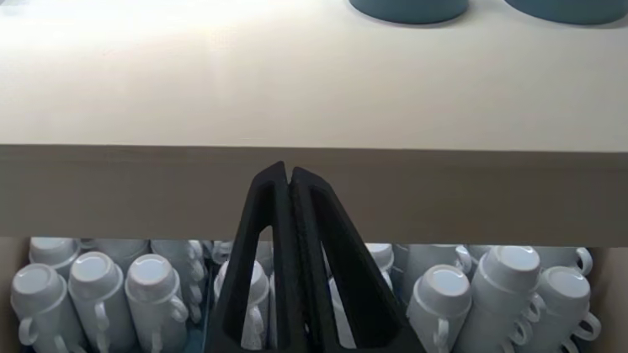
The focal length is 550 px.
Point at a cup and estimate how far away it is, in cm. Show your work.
Location: (96, 279)
Edge pixels: (77, 313), (124, 298)
Size in the image = sqrt((124 - 77)^2 + (313 - 298)^2) = 49 px
Real size: about 6.6 cm
Depth = focal length * real size / size in the image = 550 * 6.6 / 49 = 74.1 cm
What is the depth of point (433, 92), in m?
0.432
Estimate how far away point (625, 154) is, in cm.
37.2
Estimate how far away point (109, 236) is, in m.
0.453
